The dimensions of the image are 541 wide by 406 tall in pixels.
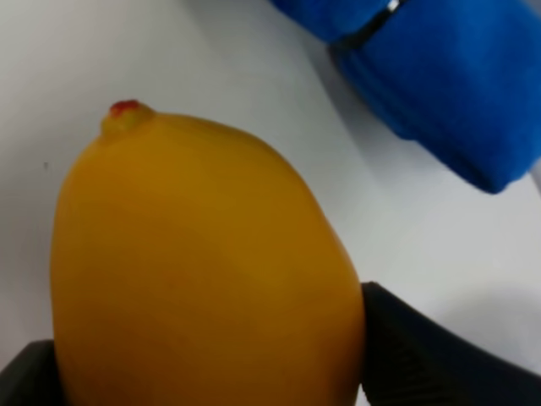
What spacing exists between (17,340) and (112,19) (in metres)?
0.106

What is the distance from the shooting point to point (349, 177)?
7.53 inches

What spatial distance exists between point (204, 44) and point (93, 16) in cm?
3.6

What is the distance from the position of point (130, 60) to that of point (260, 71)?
0.044m

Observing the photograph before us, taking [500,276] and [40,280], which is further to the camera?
[500,276]

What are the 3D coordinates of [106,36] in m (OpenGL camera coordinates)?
(-0.054, 0.054, -0.169)

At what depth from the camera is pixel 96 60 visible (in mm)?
168

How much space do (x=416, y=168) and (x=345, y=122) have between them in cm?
3.4

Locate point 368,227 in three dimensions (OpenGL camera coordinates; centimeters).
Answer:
(3.6, -0.9, -19.2)

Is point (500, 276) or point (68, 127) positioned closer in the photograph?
point (68, 127)

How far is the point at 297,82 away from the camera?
186 mm

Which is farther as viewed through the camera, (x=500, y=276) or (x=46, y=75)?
(x=500, y=276)

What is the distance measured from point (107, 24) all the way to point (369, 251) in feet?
0.394

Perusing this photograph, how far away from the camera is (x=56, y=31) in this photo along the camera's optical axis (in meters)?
0.165

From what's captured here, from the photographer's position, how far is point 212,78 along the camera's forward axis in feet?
0.585

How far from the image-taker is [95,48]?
0.168 meters

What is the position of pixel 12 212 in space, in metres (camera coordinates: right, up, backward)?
(-0.080, -0.003, -0.160)

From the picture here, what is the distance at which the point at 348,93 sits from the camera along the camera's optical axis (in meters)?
0.192

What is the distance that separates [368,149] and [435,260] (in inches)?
2.00

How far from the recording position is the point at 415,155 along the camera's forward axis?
19.9cm

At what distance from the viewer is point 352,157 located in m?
0.192
